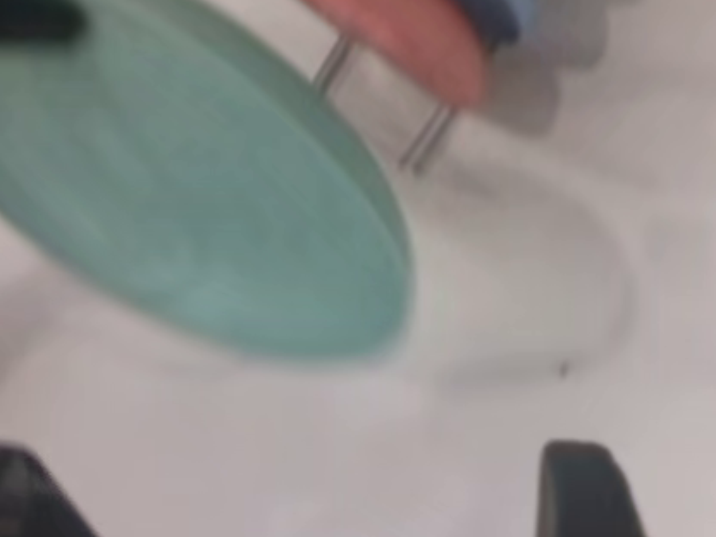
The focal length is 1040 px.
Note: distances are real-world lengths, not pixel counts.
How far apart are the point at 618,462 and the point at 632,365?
42 millimetres

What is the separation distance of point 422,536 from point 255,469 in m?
0.105

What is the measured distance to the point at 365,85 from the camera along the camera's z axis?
57.9 centimetres

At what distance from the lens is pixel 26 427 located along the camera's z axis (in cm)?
65.7

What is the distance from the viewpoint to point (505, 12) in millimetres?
430

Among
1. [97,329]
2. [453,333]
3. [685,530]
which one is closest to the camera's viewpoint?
[685,530]

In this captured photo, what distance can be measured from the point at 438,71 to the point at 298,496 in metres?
0.229

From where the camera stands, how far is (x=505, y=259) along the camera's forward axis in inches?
20.03

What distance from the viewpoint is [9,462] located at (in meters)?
1.672

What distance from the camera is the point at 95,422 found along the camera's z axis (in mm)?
627

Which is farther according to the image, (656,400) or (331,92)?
(331,92)

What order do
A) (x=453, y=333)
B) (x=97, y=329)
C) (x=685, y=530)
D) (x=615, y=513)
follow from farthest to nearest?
(x=97, y=329) → (x=453, y=333) → (x=685, y=530) → (x=615, y=513)

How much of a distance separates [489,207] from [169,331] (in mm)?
210

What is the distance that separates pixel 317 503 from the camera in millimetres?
534

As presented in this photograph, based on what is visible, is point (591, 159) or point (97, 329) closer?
point (591, 159)

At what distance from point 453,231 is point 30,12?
263 millimetres

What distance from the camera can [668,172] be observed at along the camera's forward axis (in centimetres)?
47.6

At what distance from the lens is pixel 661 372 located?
45.6cm

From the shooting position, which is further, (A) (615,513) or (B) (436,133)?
(B) (436,133)

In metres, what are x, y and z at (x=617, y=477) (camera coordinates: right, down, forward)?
(0.027, 0.022, 0.111)

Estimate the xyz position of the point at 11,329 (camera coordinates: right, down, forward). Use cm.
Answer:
(-22.7, 4.0, 68.7)

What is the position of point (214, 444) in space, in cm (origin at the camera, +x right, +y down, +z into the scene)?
(-7.9, 9.7, 57.7)

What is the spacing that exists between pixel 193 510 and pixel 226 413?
55 millimetres
